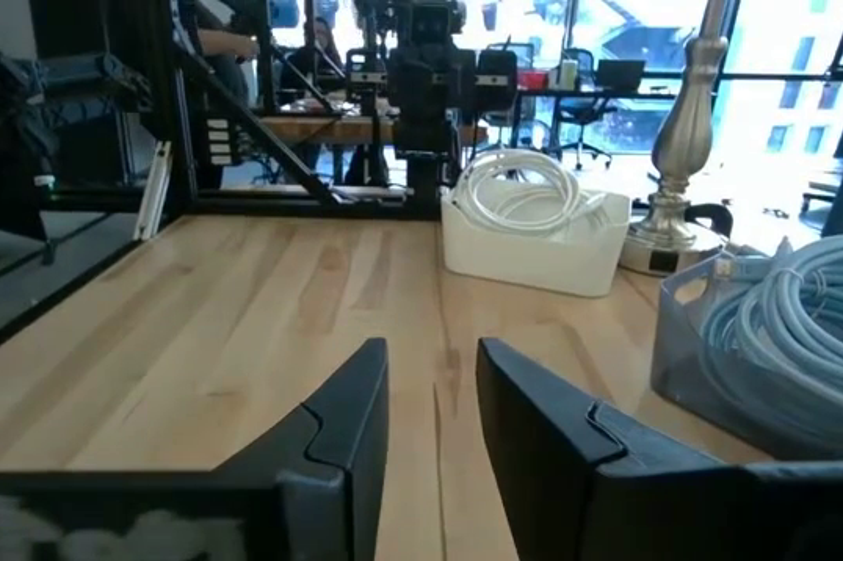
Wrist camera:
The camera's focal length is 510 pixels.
If the gripper were to line up with the translucent grey bin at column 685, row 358, would it shift left or right?
Right.
Give the along-axis distance from the fingertip plane to the translucent grey bin. Answer in mm.
Around 214 mm.
